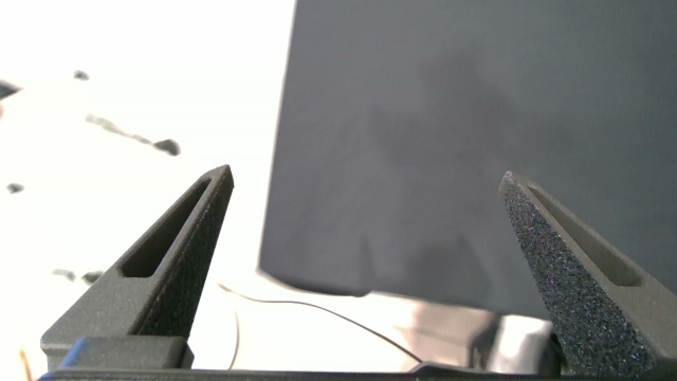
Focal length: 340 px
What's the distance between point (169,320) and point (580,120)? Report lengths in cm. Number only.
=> 39.2
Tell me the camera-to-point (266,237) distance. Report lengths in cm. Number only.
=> 42.2
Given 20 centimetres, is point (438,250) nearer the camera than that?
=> Nope.
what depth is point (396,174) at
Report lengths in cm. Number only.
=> 38.4
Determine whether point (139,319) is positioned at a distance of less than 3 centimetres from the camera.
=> Nope.
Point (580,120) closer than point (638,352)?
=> Nope.
